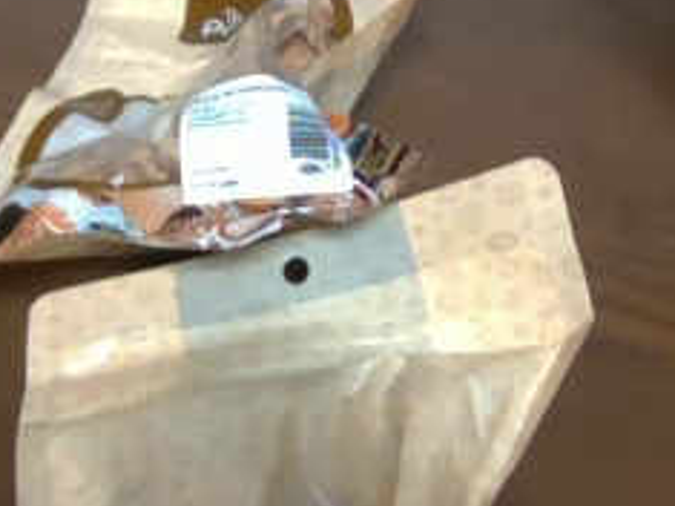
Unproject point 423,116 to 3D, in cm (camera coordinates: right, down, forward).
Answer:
(3.5, -5.6, 38.1)

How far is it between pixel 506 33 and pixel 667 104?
0.266 feet

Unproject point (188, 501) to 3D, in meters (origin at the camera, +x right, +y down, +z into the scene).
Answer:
(-0.033, 0.055, 0.205)

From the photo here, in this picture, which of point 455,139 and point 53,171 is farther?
point 455,139

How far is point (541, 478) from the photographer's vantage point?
0.259 metres

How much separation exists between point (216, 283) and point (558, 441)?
107mm

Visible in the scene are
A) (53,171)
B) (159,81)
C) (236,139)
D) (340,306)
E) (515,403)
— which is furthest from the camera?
(159,81)

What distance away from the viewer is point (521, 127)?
38.2 cm

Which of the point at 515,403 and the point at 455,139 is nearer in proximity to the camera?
the point at 515,403

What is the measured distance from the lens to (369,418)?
8.24 inches

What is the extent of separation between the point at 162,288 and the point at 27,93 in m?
0.136

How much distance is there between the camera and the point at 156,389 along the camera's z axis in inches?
9.64

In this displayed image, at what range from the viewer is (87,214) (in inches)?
10.72

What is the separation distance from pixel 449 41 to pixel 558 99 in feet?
0.192

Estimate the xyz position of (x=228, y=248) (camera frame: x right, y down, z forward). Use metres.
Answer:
(-0.032, -0.001, 0.268)

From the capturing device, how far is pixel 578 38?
443 millimetres

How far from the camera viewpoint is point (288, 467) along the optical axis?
0.652 feet

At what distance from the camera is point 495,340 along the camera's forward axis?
0.235 metres

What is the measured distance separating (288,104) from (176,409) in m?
0.101

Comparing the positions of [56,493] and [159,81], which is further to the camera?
[159,81]

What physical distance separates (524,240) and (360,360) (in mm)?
51

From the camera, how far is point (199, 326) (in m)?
0.261

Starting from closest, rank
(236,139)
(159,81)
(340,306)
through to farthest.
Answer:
(340,306), (236,139), (159,81)
